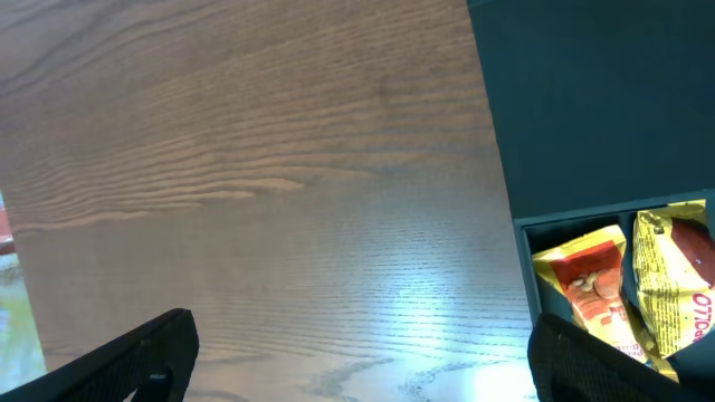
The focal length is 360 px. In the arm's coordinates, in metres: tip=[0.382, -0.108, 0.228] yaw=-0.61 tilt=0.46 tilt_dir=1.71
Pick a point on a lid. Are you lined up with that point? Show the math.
Lid: at (599, 65)
Where the gripper would land: (446, 209)
Offset right in the image ≈ 0.098 m
Offset up in the image ≈ 0.105 m
Image right, in the arm's axes = (cos(yaw), sin(yaw)) = (cos(-0.61), sin(-0.61)) = (0.820, -0.573)
Image up, in the arm's axes = (-sin(yaw), cos(yaw)) = (0.573, 0.820)
Move = offset right · image right + offset up · image up = 0.098 · (0.820, -0.573) + 0.105 · (0.573, 0.820) = (0.141, 0.030) m
New position = tip + move = (0.382, -0.108) + (0.141, 0.030) = (0.523, -0.078) m
Distance to move = √(0.141² + 0.030²) = 0.144 m
Lined up (within 0.02 m)? 0.144 ≥ 0.02, so no
